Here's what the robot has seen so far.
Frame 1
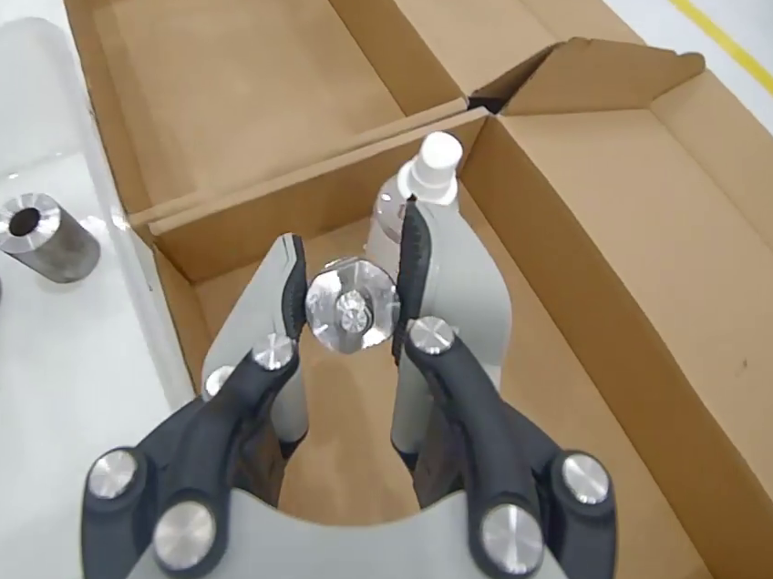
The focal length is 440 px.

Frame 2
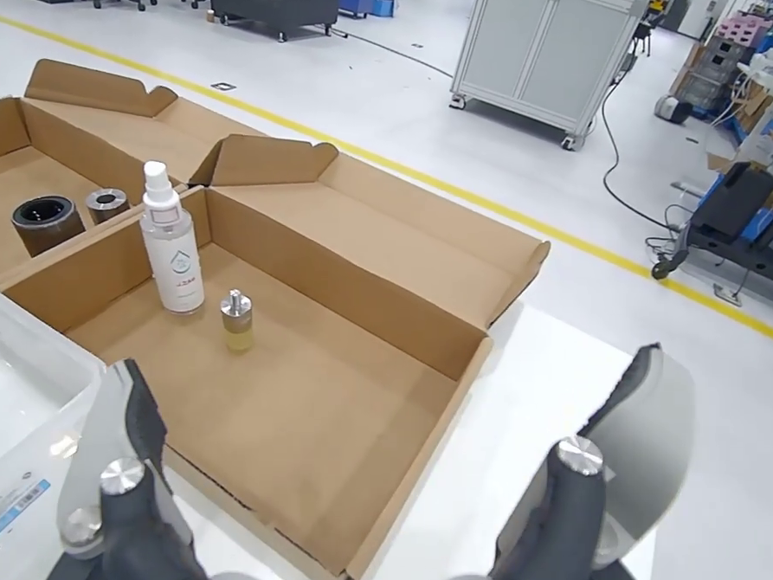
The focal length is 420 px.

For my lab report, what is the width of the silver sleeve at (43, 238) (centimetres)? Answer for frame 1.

3.8

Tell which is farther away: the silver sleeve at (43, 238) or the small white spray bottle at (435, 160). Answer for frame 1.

silver sleeve

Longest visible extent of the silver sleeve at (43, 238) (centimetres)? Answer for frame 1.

6.2

